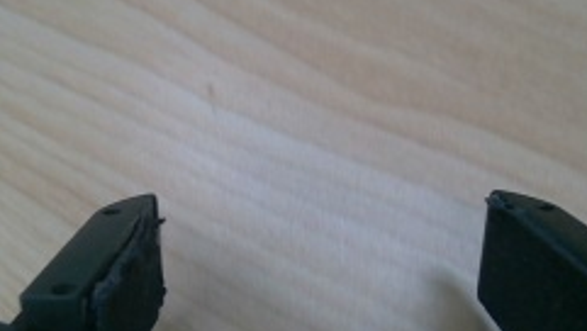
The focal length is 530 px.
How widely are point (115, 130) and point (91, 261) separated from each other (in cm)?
7.1

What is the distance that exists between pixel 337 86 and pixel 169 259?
0.063 meters

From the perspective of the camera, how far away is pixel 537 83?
0.145 m

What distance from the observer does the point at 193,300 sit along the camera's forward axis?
0.114 meters

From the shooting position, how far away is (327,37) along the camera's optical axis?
0.498ft

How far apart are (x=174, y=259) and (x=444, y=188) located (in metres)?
0.066

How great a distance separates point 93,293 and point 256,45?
0.326 feet

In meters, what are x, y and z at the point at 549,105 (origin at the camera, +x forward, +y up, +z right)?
(0.142, 0.016, 0.067)

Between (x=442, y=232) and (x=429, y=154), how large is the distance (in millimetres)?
21

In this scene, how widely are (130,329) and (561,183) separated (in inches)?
4.20

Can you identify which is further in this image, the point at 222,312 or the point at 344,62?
the point at 344,62

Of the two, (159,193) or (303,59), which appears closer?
(159,193)

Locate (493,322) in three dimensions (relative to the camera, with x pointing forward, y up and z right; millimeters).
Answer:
(114, -34, 43)

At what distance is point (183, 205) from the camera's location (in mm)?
126

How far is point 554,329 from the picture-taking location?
7.5 centimetres

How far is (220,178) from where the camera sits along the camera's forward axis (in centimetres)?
12.9

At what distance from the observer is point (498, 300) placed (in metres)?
0.097

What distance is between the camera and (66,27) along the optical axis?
153mm

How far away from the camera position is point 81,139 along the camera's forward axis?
134 mm

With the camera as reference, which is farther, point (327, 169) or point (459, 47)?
point (459, 47)

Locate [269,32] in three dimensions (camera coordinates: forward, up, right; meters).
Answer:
(0.152, 0.038, -0.007)
